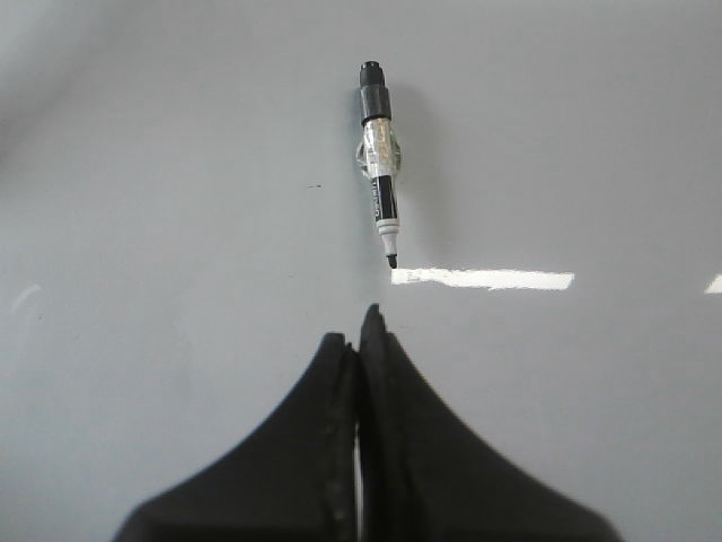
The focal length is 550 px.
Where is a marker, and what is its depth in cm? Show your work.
Pixel: (379, 153)
Edge pixels: (378, 63), (378, 232)
Size in the image = 232 − 63 = 169 px
Physical size ≈ 11.1 cm
Depth = focal length × physical size / size in the image = 550 × 11.1 / 169 = 36.1 cm
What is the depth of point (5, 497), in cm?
33.1
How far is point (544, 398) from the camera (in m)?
0.347
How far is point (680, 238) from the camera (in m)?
0.363
